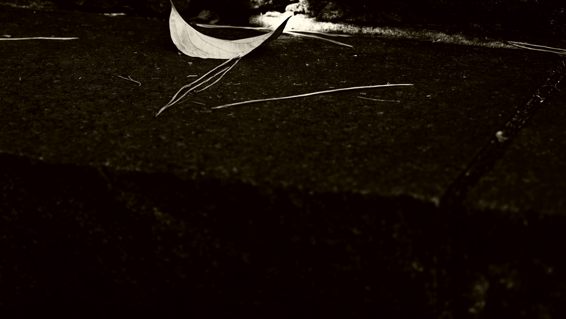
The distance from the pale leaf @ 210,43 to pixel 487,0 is 17.5 centimetres.
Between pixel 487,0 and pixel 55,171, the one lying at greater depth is pixel 487,0.
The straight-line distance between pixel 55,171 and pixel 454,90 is 23.8 centimetres.
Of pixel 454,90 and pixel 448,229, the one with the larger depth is pixel 454,90.
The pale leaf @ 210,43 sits 88.0 centimetres from the camera.
